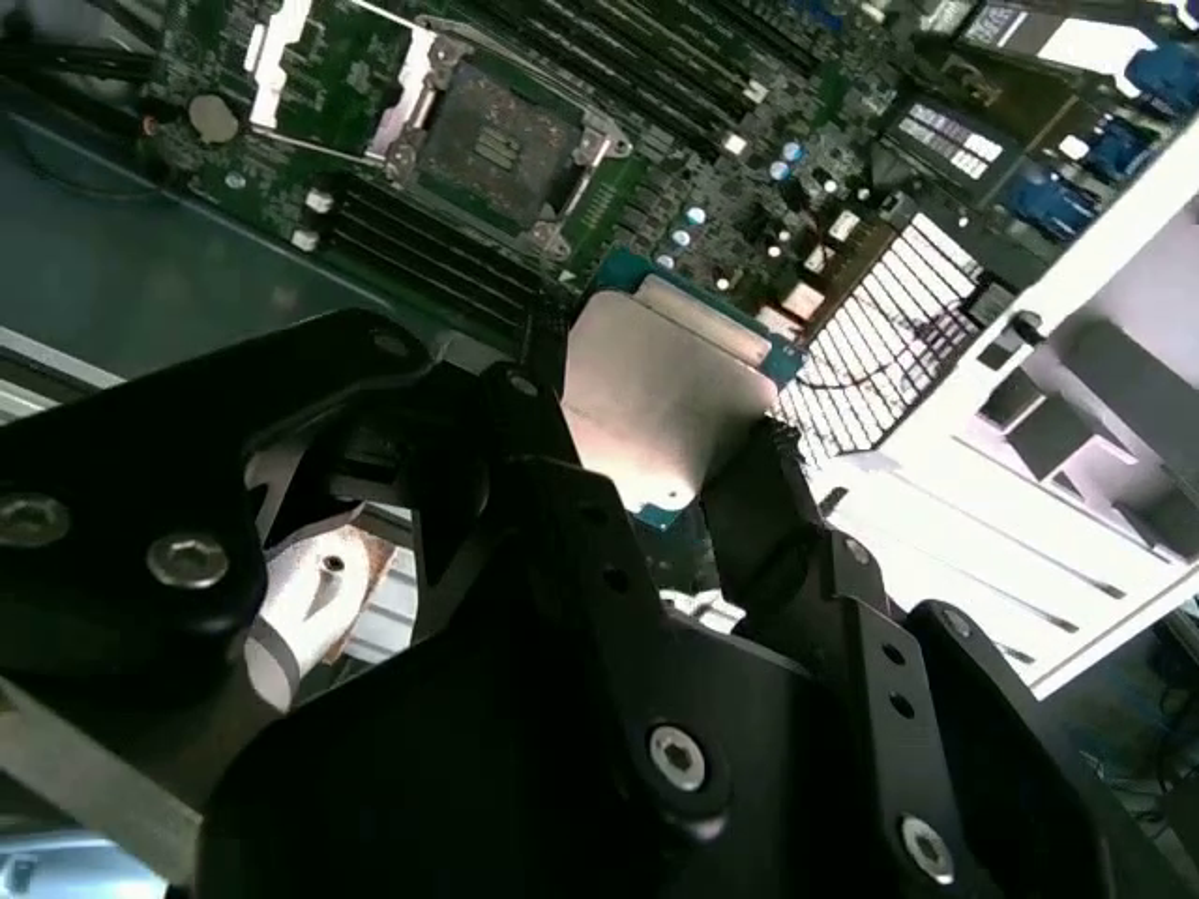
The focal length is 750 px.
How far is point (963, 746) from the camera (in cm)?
9.8
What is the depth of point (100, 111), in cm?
33.9
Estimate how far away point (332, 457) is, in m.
0.10
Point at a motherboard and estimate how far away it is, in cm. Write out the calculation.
Location: (463, 150)
Edge pixels: (175, 171), (870, 171)
Apparent size = 870 - 175 = 695 px
Real size ≈ 31.7 cm
Distance = focal length × real size / apparent size = 750 × 31.7 / 695 = 34.2 cm
